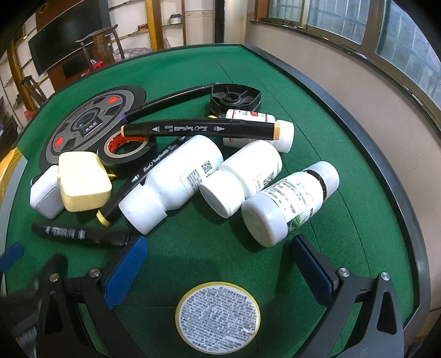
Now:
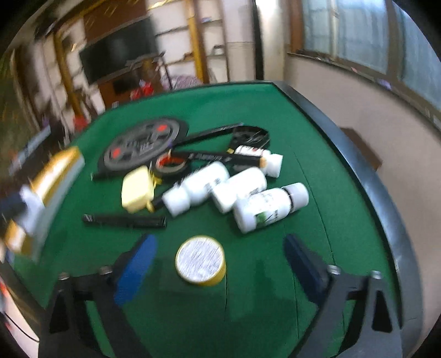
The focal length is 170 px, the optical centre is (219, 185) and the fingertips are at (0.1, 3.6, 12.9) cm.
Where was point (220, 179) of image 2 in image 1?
[210, 162]
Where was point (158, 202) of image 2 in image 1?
[111, 211]
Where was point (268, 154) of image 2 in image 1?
[274, 120]
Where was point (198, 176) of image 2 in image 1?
[172, 160]
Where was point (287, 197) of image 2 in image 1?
[319, 184]
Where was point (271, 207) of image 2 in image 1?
[307, 206]
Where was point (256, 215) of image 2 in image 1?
[290, 222]
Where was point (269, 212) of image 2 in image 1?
[305, 213]
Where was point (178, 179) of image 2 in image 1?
[140, 168]
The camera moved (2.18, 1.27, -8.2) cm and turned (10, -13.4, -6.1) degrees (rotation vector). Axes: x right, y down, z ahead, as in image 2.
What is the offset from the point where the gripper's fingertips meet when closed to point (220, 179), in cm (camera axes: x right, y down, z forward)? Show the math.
In image 1: (210, 162)
Lens distortion: small
Corrected for the turn = (210, 162) rotated by (-10, 13.4, 6.1) degrees = (251, 193)
Parallax in x = 251 - 220 = 31 px
Pixels from centre = 251 - 219 = 32 px
Depth = (focal length * move right - pixels from centre * move ahead) / parallax = (170 * 2.18 - 32 * (-8.2)) / 31 = (370.6 - (-262.4)) / 31 = 633 / 31 = 20.4 cm
Right of the camera = (x - centre x) * depth / focal length = (220 - 219) * 20.4 / 170 = 0.1 cm
Down from the camera = (y - centre y) * depth / focal length = (179 - 185) * 20.4 / 170 = -0.7 cm
Offset = (right, down, depth) - fingertips = (0.1, -0.7, 20.4) - (0.1, 3.6, 12.9) = (0.0, -4.3, 7.5) cm
Is that point where the fingertips would close? no
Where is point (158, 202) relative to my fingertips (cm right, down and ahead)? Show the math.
In image 1: (111, 211)
Lens distortion: significant, but it mostly cancels in the depth
Corrected for the turn = (111, 211) rotated by (-10, 13.4, 6.1) degrees = (154, 229)
Parallax in y = 229 - 202 = 27 px
Pixels from centre = 229 - 185 = 44 px
Depth = (focal length * move down - pixels from centre * move ahead) / parallax = (170 * 1.27 - 44 * (-8.2)) / 27 = (215.9 - (-360.8)) / 27 = 576.7 / 27 = 21.4 cm
Right of the camera ~ -8.2 cm
Down from the camera ~ 2.2 cm
Offset = (right, down, depth) - fingertips = (-8.2, 2.2, 21.4) - (0.1, 3.6, 12.9) = (-8.3, -1.4, 8.5) cm
Is that point where the fingertips would close? no
